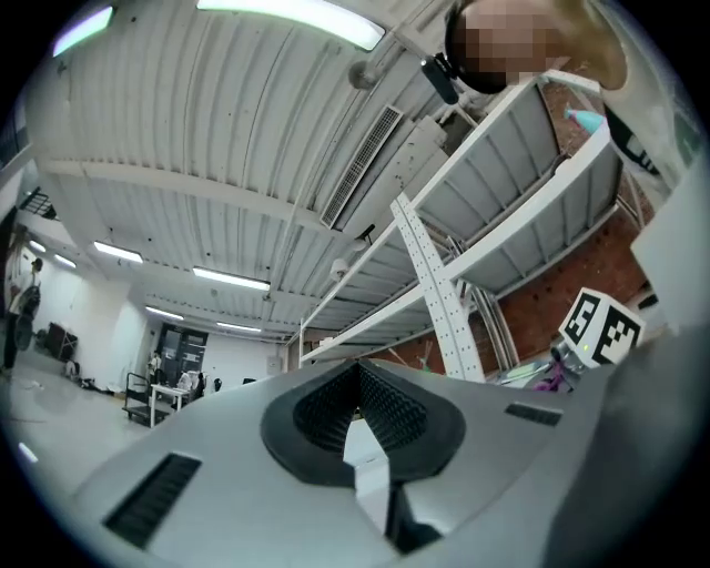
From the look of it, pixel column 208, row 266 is 8 feet from the camera.
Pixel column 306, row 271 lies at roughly 9 feet from the camera.
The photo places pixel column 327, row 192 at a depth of 6 feet.
